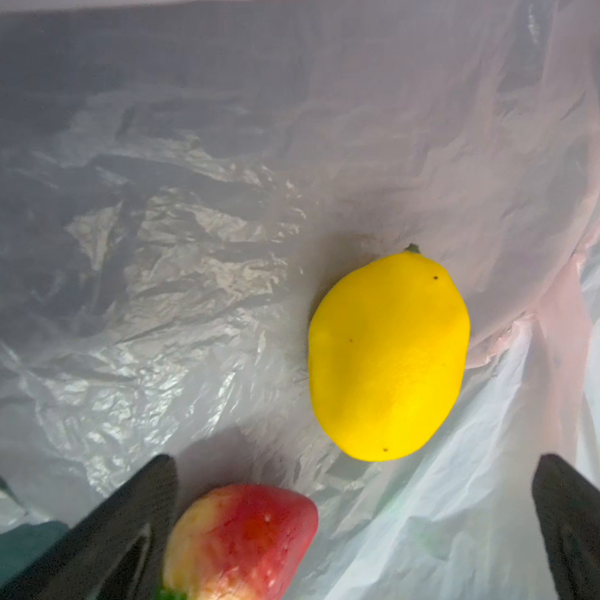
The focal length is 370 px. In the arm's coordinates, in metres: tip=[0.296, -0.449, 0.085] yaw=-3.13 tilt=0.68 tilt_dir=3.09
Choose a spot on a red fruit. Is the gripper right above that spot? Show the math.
Red fruit: at (238, 545)
Where the gripper would land: (242, 342)
Offset right in the picture ~ -0.025 m
Offset up in the picture ~ -0.054 m
Picture right, in the arm's axes = (cos(yaw), sin(yaw)) = (cos(-3.13), sin(-3.13)) = (-1.000, -0.012)
Picture up, in the arm's axes = (-sin(yaw), cos(yaw)) = (0.012, -1.000)
Move = offset right * picture right + offset up * picture up = -0.025 * (-1.000, -0.012) + (-0.054) * (0.012, -1.000) = (0.024, 0.054) m
New position = tip + move = (0.296, -0.449) + (0.024, 0.054) = (0.320, -0.395) m
Distance to move = sqrt(0.024**2 + 0.054**2) = 0.059 m
Lined up (within 0.02 m)? 0.059 >= 0.02, so no
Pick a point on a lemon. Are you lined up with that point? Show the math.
Lemon: at (389, 354)
Where the gripper would land: (242, 342)
Offset right in the picture ~ 0.037 m
Offset up in the picture ~ 0.002 m
Picture right, in the arm's axes = (cos(yaw), sin(yaw)) = (cos(-3.13), sin(-3.13)) = (-1.000, -0.012)
Picture up, in the arm's axes = (-sin(yaw), cos(yaw)) = (0.012, -1.000)
Move = offset right * picture right + offset up * picture up = 0.037 * (-1.000, -0.012) + 0.002 * (0.012, -1.000) = (-0.037, -0.002) m
New position = tip + move = (0.296, -0.449) + (-0.037, -0.002) = (0.259, -0.451) m
Distance to move = sqrt((-0.037)**2 + (-0.002)**2) = 0.037 m
Lined up (within 0.02 m)? 0.037 >= 0.02, so no
